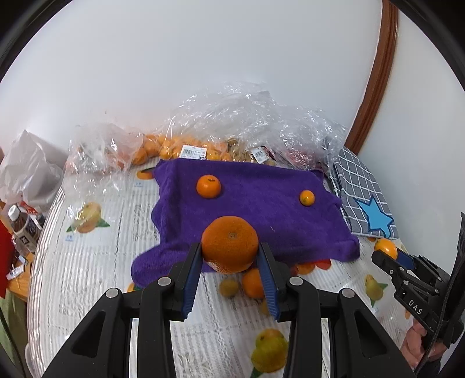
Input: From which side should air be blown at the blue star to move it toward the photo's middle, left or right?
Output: right
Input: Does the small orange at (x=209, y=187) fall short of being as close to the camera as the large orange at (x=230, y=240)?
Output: yes
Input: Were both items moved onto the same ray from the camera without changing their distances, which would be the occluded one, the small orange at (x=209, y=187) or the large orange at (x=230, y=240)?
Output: the small orange
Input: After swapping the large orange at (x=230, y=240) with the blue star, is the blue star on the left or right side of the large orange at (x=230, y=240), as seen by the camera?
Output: left
